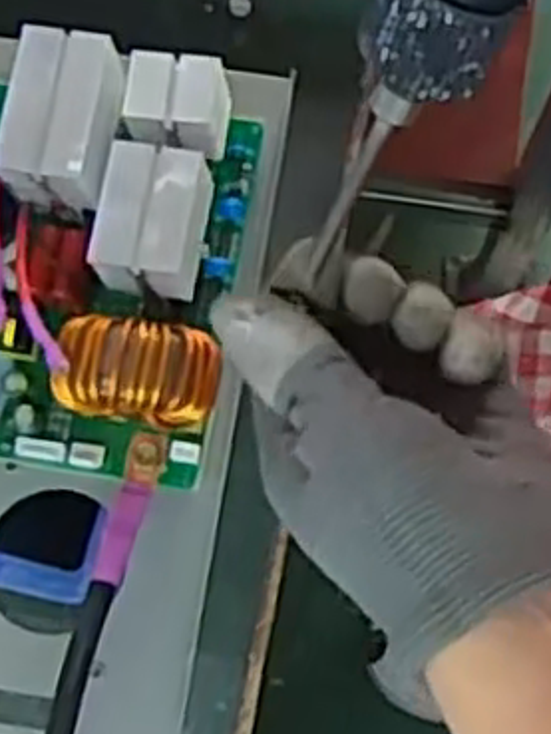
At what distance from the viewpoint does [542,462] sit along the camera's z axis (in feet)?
1.198

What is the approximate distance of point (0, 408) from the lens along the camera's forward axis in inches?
19.48

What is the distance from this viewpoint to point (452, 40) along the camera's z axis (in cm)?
27.3

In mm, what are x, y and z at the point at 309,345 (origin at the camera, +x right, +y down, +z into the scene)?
(9, -6, 361)

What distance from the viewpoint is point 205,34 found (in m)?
0.638

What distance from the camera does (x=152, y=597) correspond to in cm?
49.4

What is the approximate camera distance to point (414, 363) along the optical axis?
373mm

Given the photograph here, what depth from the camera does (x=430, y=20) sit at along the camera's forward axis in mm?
270

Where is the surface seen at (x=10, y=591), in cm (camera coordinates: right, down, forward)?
(-10.0, 8.5, 50.3)

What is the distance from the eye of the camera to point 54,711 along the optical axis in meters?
0.471

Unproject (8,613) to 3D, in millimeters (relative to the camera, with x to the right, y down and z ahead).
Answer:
(-101, 93, 501)

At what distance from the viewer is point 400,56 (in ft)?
0.919
